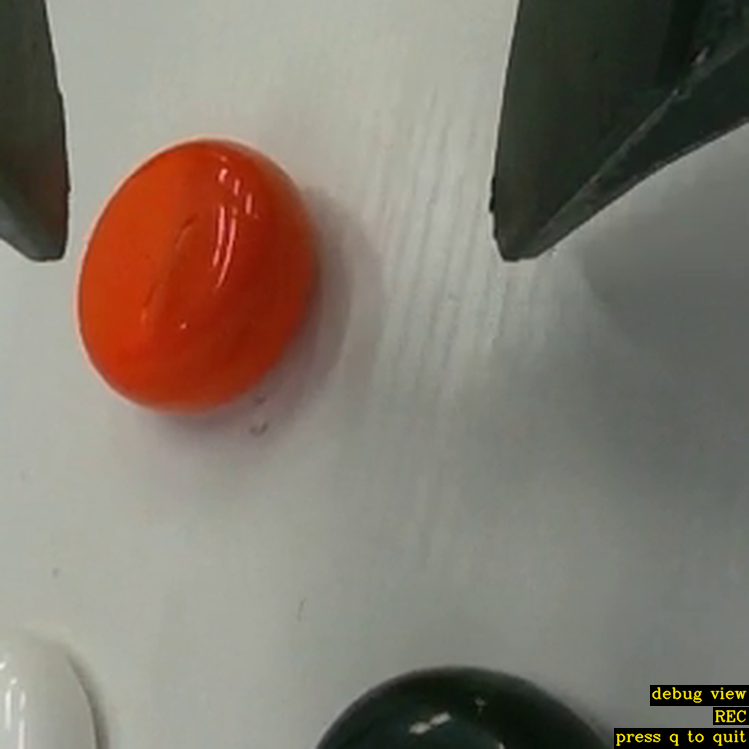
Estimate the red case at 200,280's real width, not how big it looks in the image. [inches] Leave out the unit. 1.9
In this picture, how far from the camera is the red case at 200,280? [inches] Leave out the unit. 6.9
